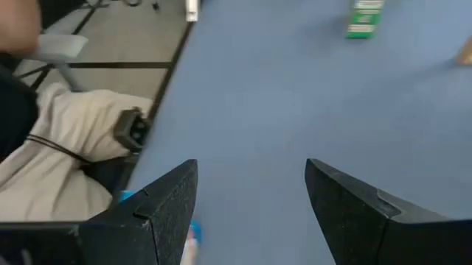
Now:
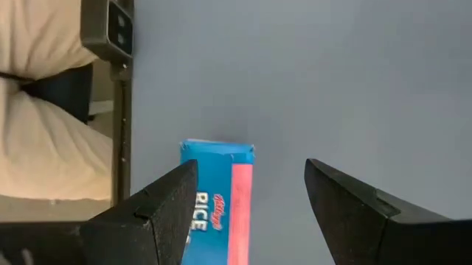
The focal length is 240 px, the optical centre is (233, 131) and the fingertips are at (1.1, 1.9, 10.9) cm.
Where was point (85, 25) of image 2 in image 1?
[118, 124]
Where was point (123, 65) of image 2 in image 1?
[134, 153]
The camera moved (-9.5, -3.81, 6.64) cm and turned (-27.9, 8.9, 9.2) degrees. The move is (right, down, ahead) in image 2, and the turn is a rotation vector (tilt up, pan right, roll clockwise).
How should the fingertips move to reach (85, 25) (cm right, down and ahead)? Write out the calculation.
In image 1: (118, 124)
Lens distortion: small
Corrected for the turn = (118, 124) rotated by (27.9, -8.9, -9.2) degrees = (37, 16)
Disparity in x = 37 - 85 = -48 px
Pixels from centre = 37 - 233 = -196 px
Depth = (focal length * move right - pixels from centre * move ahead) / disparity = (240 * (-9.5) - (-196) * 6.64) / (-48) = (-2280 - (-1301.44)) / (-48) = -978.56 / (-48) = 20.4 cm
Right of the camera ≈ -12.8 cm
Down from the camera ≈ -9.1 cm
Offset = (right, down, depth) - fingertips = (-12.8, -9.1, 20.4) - (1.1, 1.9, 10.9) = (-13.9, -11.0, 9.5) cm
If I closed now, would that point be between the fingertips? no
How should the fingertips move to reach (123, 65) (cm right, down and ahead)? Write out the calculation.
In image 1: (134, 153)
Lens distortion: small
Corrected for the turn = (134, 153) rotated by (27.9, -8.9, -9.2) degrees = (74, 50)
Disparity in x = 74 - 123 = -49 px
Pixels from centre = 74 - 233 = -159 px
Depth = (focal length * move right - pixels from centre * move ahead) / disparity = (240 * (-9.5) - (-159) * 6.64) / (-49) = (-2280 - (-1055.76)) / (-49) = -1224.24 / (-49) = 25.0 cm
Right of the camera = (x - centre x) * depth / focal length = (123 - 233) * 25.0 / 240 = -11.5 cm
Down from the camera = (y - centre y) * depth / focal length = (65 - 131) * 25.0 / 240 = -6.9 cm
Offset = (right, down, depth) - fingertips = (-11.5, -6.9, 25.0) - (1.1, 1.9, 10.9) = (-12.6, -8.8, 14.1) cm
If I closed now, would that point be between the fingertips? no
